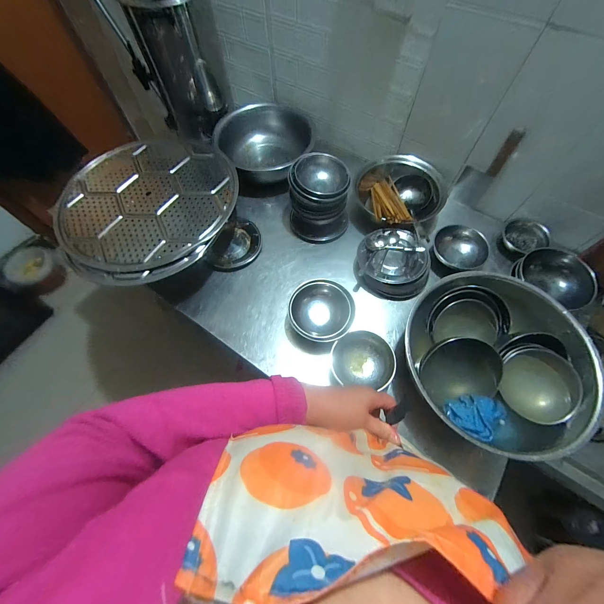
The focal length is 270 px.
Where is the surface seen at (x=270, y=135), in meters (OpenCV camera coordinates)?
(-0.109, -0.585, 0.958)

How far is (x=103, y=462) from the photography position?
0.208 metres

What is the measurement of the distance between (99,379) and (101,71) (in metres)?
1.668

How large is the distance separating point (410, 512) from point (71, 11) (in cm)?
217.3

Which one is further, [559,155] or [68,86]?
[68,86]

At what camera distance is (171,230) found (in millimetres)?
723

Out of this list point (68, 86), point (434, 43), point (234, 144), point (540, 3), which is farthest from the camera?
point (68, 86)

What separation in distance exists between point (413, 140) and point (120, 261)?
2.927 feet

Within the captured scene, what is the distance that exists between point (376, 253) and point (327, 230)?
0.185m

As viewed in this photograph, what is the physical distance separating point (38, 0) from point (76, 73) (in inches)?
10.26

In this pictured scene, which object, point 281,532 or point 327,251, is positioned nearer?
point 281,532

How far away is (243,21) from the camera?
0.823 m

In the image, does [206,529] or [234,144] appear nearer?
[206,529]

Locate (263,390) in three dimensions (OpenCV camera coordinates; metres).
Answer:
(-0.047, 0.109, 0.335)

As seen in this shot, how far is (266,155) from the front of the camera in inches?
39.52

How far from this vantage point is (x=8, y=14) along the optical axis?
1.146m

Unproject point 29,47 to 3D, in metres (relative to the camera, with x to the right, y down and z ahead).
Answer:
(-1.239, -1.155, 1.238)

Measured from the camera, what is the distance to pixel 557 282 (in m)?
0.682

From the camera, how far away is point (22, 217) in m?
1.547

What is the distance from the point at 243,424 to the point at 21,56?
197.1 cm

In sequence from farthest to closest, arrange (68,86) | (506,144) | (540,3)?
(68,86)
(506,144)
(540,3)

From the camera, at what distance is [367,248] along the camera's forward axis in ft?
2.496

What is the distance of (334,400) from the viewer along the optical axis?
0.356 meters
